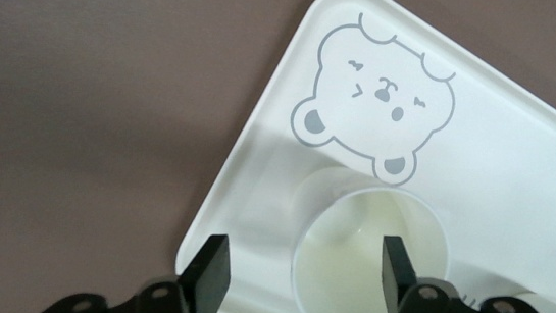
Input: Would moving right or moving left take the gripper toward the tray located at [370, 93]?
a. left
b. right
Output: b
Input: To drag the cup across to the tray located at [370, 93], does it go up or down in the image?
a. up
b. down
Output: a
